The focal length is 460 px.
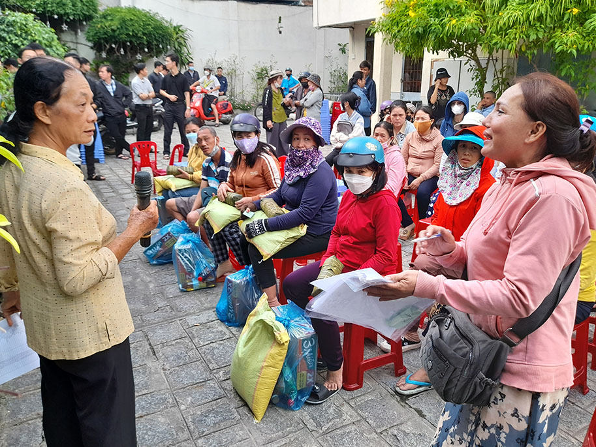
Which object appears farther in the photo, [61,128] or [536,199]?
[61,128]

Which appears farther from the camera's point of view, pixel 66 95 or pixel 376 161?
pixel 376 161

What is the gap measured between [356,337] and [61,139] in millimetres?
2047

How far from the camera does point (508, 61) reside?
9.72 meters

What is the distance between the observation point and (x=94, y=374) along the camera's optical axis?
1794mm

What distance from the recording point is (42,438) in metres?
2.55

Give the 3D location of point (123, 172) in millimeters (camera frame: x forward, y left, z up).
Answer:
(8824, 3310, 967)

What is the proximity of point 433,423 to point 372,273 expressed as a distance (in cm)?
157

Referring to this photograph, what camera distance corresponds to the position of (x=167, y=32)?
1691 cm

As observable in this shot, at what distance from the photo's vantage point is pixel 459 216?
3507 mm

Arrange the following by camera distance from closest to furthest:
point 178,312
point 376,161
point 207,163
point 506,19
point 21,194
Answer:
point 21,194 → point 376,161 → point 178,312 → point 207,163 → point 506,19

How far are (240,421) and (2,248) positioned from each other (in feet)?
5.25

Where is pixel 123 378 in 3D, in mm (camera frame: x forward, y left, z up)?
(1902, 714, -633)

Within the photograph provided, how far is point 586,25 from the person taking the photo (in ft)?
20.9

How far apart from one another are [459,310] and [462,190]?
2132 mm

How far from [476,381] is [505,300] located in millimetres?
316

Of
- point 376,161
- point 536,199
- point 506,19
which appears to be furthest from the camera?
point 506,19

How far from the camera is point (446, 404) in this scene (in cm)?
184

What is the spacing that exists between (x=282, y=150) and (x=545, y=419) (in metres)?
7.77

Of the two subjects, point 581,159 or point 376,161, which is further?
point 376,161

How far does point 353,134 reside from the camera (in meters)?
6.41

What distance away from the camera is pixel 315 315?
1.98 meters

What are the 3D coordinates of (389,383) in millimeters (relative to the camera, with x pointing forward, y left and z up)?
(3053, -602, -1053)
